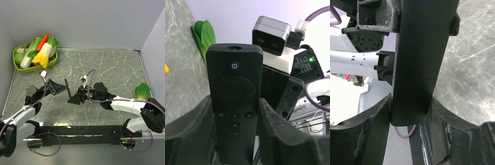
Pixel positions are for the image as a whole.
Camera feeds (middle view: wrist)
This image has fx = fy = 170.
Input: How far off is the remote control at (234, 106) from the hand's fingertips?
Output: 0.8 cm
